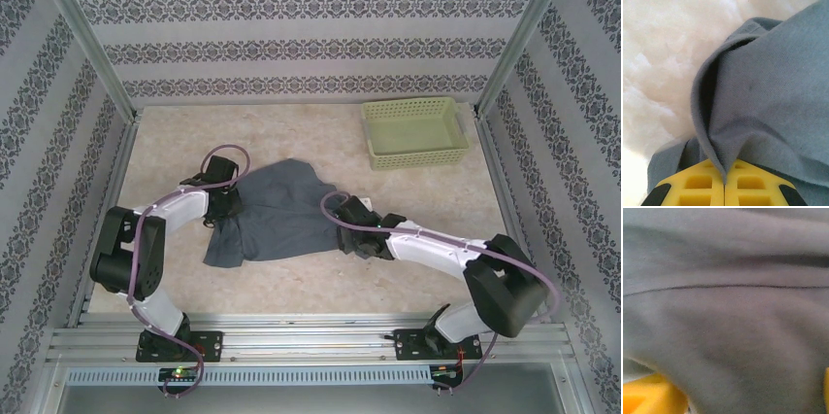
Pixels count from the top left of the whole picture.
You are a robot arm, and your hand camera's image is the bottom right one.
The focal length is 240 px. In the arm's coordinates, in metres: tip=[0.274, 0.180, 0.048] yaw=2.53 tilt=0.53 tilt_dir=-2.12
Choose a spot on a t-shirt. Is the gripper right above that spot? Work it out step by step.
T-shirt: at (743, 262)
Going straight down, the gripper lands at: (757, 379)
Offset right in the image ≈ -0.006 m
Offset up in the image ≈ 0.047 m
Image right, in the arm's axes = (cos(yaw), sin(yaw)) = (cos(2.53), sin(2.53)) = (-0.819, 0.574)
Image up, in the arm's axes = (-sin(yaw), cos(yaw)) = (-0.574, -0.819)
Move = offset right × image right + offset up × image up = -0.006 × (-0.819, 0.574) + 0.047 × (-0.574, -0.819) = (-0.022, -0.042) m
Goal = tip + move = (0.274, 0.180) + (-0.022, -0.042) = (0.252, 0.138) m
Length of the move = √((-0.022)² + (-0.042)²) = 0.047 m
Lined up (within 0.02 m)? 0.047 ≥ 0.02, so no
